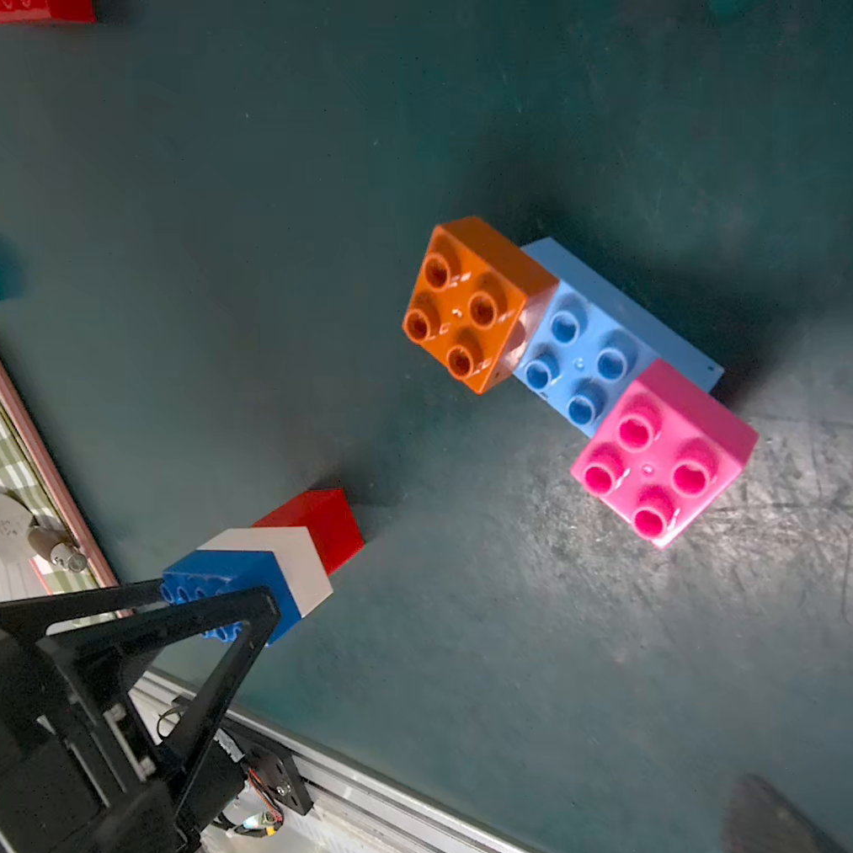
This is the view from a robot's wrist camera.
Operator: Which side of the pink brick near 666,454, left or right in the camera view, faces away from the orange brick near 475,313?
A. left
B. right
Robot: B
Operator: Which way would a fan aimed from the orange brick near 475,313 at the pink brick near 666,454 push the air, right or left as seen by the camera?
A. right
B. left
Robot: A
